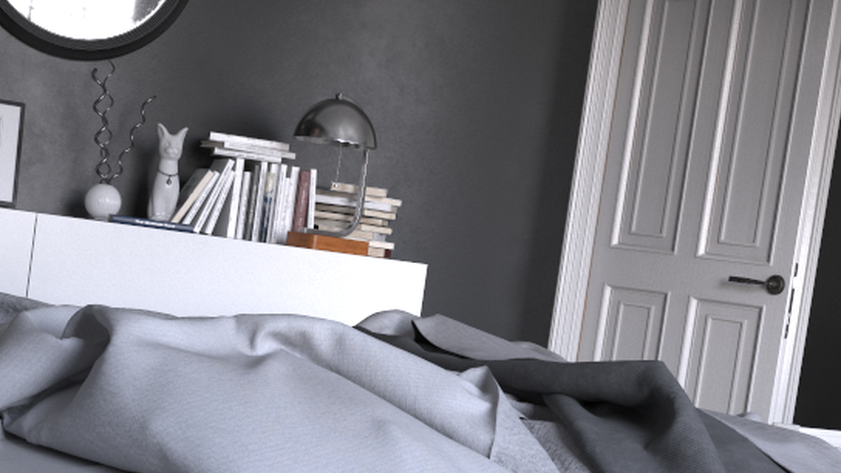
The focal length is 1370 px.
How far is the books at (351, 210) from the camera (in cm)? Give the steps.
Opposite edges: (314, 215), (397, 209)
Physical size ≈ 33.7 cm
Apparent size = √((397 − 314)² + (215 − 209)²) = 83 px
Distance = focal length × physical size / apparent size = 1370 × 33.7 / 83 = 556.3 cm
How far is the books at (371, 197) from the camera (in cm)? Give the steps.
Opposite edges: (315, 202), (399, 200)
Physical size ≈ 33.9 cm
Apparent size = √((399 − 315)² + (202 − 200)²) = 84 px
Distance = focal length × physical size / apparent size = 1370 × 33.9 / 84 = 552.9 cm
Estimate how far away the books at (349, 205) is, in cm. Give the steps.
Opposite edges: (316, 199), (398, 208)
Physical size ≈ 33.0 cm
Apparent size = √((398 − 316)² + (208 − 199)²) = 82 px
Distance = focal length × physical size / apparent size = 1370 × 33.0 / 82 = 551.3 cm
